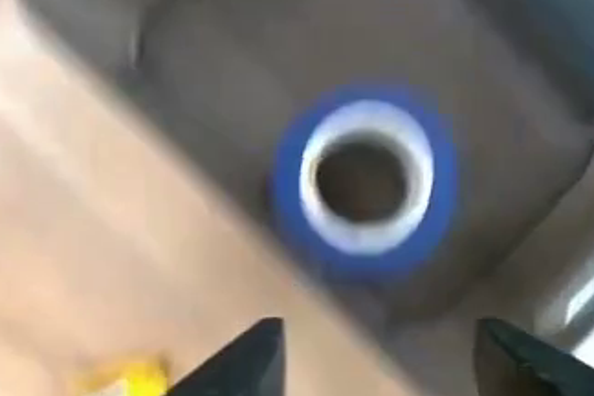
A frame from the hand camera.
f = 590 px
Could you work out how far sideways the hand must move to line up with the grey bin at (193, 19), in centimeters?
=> 6.7 cm left
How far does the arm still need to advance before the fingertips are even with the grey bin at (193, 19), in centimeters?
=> 15.5 cm
